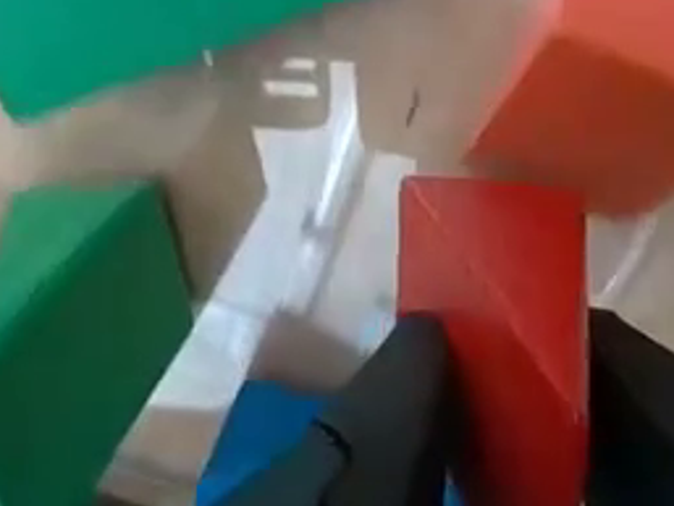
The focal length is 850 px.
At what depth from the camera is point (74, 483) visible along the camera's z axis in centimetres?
12.1

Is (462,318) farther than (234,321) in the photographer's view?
No

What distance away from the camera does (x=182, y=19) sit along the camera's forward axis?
0.12 meters

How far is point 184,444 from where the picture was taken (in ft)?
0.60

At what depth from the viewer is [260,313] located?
164 mm

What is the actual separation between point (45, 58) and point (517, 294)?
7.2 cm

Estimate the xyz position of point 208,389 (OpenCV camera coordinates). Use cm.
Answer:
(-2.5, 2.7, 17.4)

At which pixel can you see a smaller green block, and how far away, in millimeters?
[61,347], 119 millimeters

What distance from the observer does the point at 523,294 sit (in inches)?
3.47

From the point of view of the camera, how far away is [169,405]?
0.18m

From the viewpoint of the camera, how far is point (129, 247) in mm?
140

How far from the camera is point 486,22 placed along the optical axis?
13.3cm

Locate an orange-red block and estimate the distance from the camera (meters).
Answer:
(649,6), 0.100 meters

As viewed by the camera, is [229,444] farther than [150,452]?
No

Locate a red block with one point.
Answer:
(504, 360)

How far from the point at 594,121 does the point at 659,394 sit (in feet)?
0.15

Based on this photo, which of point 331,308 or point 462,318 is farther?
point 331,308

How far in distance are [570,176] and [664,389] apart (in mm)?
50

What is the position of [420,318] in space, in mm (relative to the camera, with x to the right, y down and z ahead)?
(10, 8, 100)

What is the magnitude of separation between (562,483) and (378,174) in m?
0.08
